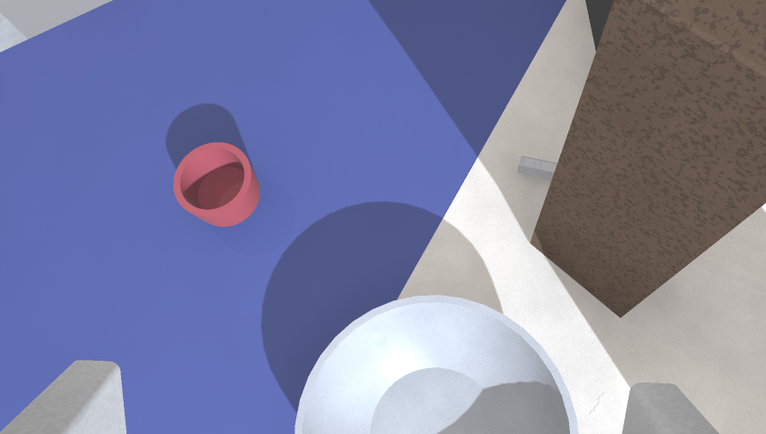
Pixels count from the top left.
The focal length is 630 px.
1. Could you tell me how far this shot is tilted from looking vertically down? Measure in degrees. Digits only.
21
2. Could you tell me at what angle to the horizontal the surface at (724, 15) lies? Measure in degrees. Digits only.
0
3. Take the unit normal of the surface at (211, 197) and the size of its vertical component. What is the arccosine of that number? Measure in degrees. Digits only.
0
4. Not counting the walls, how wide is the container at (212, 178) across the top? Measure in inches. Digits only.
1.2
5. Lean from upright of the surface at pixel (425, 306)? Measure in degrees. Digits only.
16
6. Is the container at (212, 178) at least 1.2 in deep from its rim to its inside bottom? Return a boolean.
False
